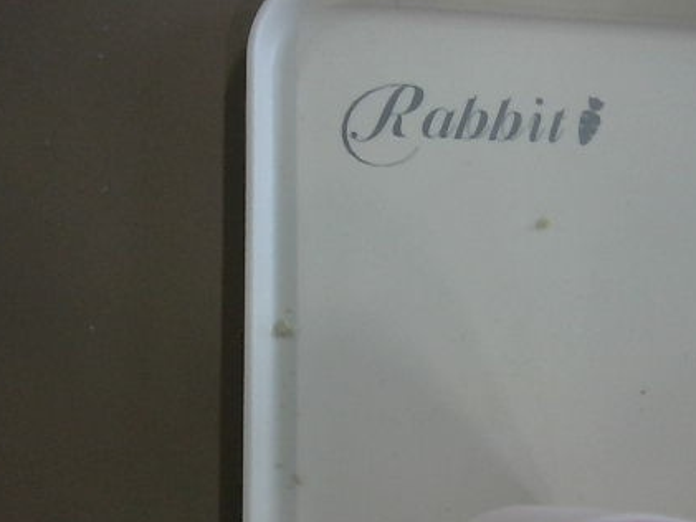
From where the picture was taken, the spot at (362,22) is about 0.248 m away.
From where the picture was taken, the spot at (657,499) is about 0.231 m away.
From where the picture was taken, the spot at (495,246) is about 0.240 m away.
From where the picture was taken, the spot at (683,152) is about 0.256 m away.
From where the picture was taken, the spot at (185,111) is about 0.236 m away.
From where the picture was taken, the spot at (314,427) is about 0.222 m away.
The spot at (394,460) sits 0.223 m from the camera.
